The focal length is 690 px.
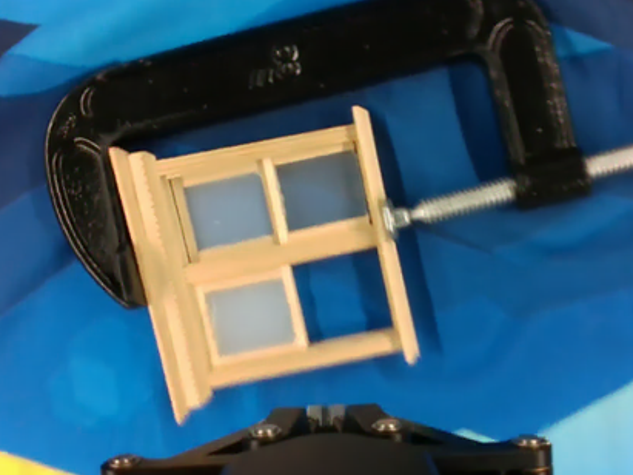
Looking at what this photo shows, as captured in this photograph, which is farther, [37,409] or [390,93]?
[37,409]

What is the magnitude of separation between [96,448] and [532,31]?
0.362m

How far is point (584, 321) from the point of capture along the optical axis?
16.01 inches

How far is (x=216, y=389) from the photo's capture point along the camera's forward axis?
433 millimetres

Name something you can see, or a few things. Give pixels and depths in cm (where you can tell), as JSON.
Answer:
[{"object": "sliding window", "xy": [274, 261]}, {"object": "black C-clamp", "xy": [296, 47], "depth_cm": 40.1}]

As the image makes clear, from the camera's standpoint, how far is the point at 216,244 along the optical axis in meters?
0.421

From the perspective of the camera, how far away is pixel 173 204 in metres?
0.415

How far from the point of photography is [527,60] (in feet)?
1.255

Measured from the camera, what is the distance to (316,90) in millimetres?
401

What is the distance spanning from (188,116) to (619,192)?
0.830 ft

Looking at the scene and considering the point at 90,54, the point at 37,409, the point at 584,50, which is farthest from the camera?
the point at 37,409

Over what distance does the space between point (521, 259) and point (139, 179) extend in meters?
0.227

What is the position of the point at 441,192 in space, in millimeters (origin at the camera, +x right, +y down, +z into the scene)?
(73, -27, 406)

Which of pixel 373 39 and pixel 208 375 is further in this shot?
pixel 208 375

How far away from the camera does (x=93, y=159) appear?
408mm

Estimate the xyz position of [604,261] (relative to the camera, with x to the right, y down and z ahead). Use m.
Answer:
(0.168, 0.014, 0.402)

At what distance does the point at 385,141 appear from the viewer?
40.7cm

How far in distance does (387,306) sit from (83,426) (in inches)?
8.11
